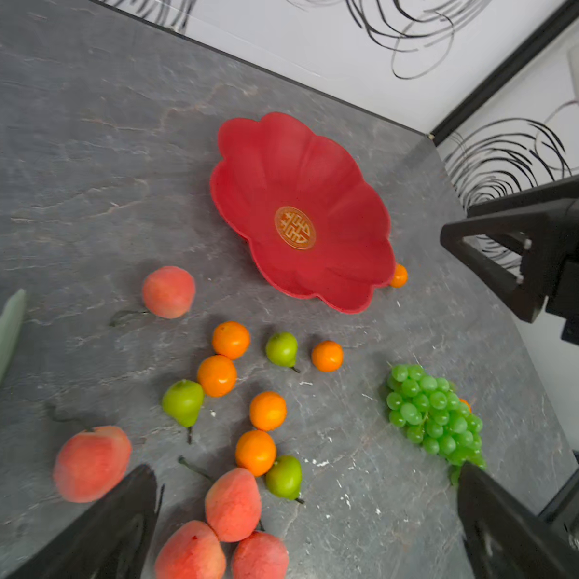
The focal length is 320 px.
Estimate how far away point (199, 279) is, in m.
0.324
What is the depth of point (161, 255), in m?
0.312
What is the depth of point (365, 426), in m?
0.366
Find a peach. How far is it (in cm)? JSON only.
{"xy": [232, 497], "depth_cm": 23.2}
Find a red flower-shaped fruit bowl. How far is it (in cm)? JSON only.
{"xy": [294, 196], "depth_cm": 44.5}
